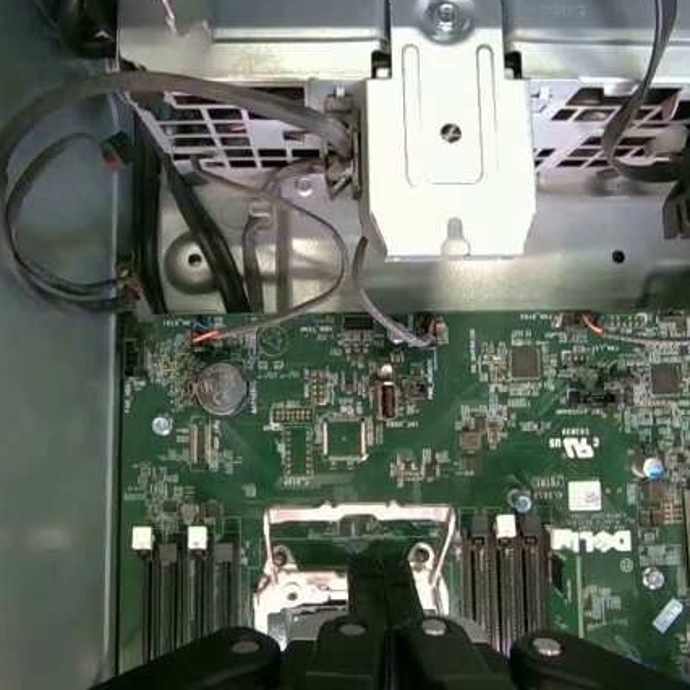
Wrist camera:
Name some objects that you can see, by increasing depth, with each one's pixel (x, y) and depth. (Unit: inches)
black cable: [97, 295]; 8.2 in
silver metal bracket: [287, 595]; 9.6 in
black memory slot: [535, 548]; 9.6 in
black memory slot: [166, 566]; 9.7 in
black memory slot: [227, 567]; 9.7 in
black memory slot: [509, 556]; 9.8 in
black cable: [214, 248]; 10.8 in
black cable: [146, 164]; 10.8 in

